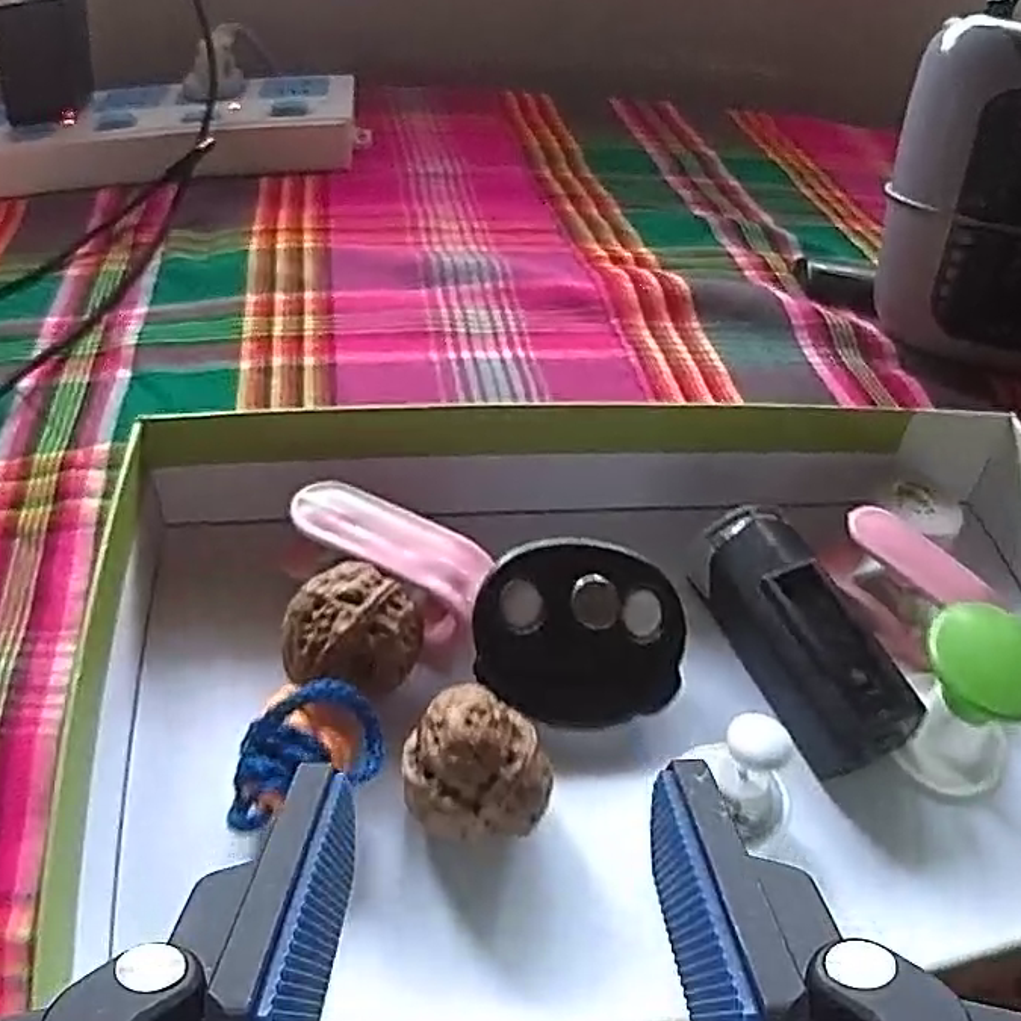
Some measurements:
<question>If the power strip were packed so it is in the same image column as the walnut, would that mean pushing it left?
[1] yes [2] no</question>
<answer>2</answer>
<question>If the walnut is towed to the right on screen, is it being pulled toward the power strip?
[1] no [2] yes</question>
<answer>1</answer>
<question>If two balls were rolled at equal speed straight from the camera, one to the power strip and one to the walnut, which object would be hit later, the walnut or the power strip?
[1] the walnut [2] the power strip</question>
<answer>2</answer>
